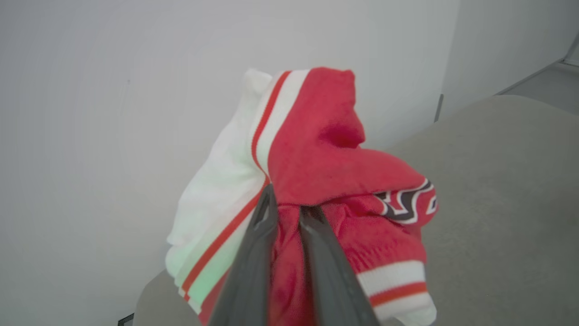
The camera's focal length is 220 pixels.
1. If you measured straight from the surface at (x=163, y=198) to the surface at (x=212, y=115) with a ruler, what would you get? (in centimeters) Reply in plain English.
The straight-line distance between the surface at (x=163, y=198) and the surface at (x=212, y=115) is 23.6 cm.
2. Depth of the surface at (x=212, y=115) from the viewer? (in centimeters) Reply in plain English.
Along the camera's viewing axis, the surface at (x=212, y=115) is 44.1 cm out.
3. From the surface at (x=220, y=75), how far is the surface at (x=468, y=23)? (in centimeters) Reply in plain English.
From the surface at (x=220, y=75) to the surface at (x=468, y=23) it is 60.2 cm.
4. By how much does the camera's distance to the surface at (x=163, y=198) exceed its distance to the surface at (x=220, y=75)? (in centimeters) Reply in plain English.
The additional distance from the camera to the surface at (x=163, y=198), beyond the surface at (x=220, y=75), is 10.3 cm.
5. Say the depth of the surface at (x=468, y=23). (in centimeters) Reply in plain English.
The z-distance from the camera to the surface at (x=468, y=23) is 51.7 cm.
